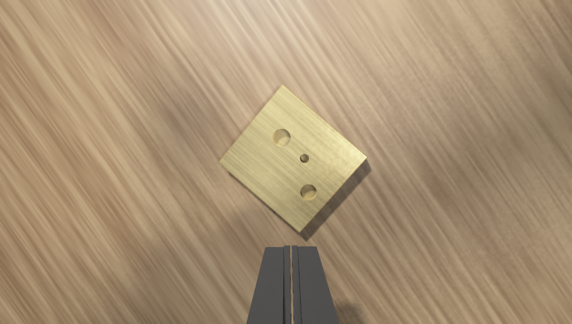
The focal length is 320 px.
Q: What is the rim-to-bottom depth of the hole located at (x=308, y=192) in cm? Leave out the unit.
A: 0.7
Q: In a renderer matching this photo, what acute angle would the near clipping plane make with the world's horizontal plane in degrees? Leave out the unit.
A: 8
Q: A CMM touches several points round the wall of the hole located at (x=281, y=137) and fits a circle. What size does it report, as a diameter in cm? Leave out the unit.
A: 1.0
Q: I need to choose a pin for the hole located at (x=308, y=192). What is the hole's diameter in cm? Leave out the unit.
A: 0.9
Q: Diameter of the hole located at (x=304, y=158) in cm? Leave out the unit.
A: 0.5
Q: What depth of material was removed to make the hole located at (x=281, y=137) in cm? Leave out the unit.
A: 0.7
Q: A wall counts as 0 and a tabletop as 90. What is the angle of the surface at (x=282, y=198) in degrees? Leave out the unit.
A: 90
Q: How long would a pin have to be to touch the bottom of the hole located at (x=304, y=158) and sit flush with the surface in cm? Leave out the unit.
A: 1.0
